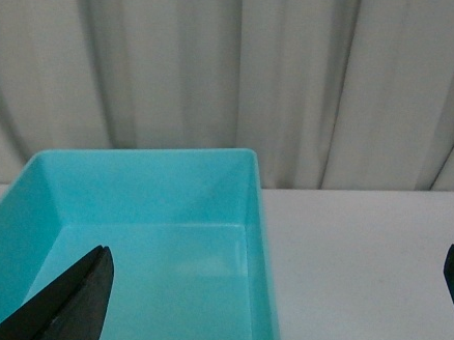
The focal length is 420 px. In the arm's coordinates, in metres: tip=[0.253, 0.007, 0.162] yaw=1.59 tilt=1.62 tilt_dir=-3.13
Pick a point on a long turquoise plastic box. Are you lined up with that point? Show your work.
Long turquoise plastic box: at (190, 335)
Where the gripper would land, going straight down: below the image
Gap right in the image ≈ -0.042 m
Gap up in the image ≈ 0.176 m
Image right, in the arm's axes = (cos(yaw), sin(yaw)) = (cos(1.59), sin(1.59)) = (-0.019, 1.000)
Image up, in the arm's axes = (-sin(yaw), cos(yaw)) = (-1.000, -0.019)
Move = gap right × image right + gap up × image up = -0.042 × (-0.019, 1.000) + 0.176 × (-1.000, -0.019) = (-0.175, -0.045) m
New position = tip + move = (0.253, 0.007) + (-0.175, -0.045) = (0.078, -0.038) m
Length of the move = √((-0.175)² + (-0.045)²) = 0.181 m
Lined up (within 0.02 m)? 0.181 ≥ 0.02, so no
